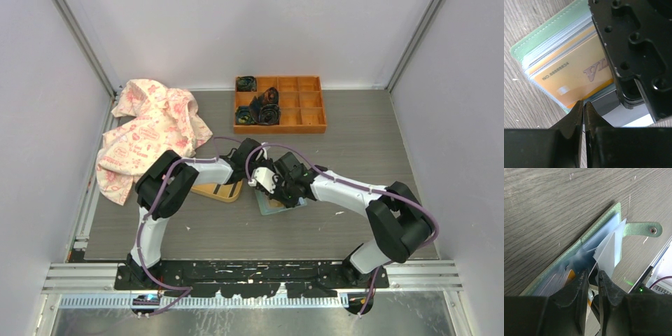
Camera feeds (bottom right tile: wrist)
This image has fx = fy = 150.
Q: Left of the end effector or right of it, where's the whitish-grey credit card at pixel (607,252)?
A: right
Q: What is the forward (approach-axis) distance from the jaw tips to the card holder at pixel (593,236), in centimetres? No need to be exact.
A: about 2 centimetres
